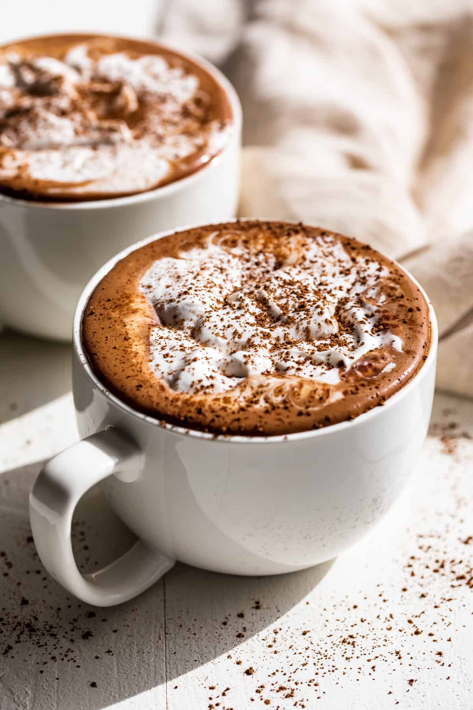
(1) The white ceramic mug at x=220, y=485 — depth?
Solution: From the lens, the white ceramic mug at x=220, y=485 is about 33.3 centimetres away.
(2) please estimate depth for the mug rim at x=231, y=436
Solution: Measured from the camera, the mug rim at x=231, y=436 is 32.7 centimetres away.
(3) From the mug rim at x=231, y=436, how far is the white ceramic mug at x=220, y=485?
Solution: As the crow flies, the mug rim at x=231, y=436 to the white ceramic mug at x=220, y=485 is 1.5 centimetres.
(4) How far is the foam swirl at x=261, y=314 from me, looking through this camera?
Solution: From the lens, the foam swirl at x=261, y=314 is about 37.1 centimetres away.
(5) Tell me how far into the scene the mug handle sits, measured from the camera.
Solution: From the lens, the mug handle is about 32.7 centimetres away.
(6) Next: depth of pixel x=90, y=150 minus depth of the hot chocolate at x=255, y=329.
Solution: Subtracting the depth of the hot chocolate at x=255, y=329 from that of pixel x=90, y=150 gives 9.4 centimetres.
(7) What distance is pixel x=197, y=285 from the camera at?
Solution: Judging by eye, pixel x=197, y=285 is 37.7 centimetres from the camera.
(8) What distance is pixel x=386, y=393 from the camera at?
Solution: Relative to the camera, pixel x=386, y=393 sits at a depth of 33.9 centimetres.
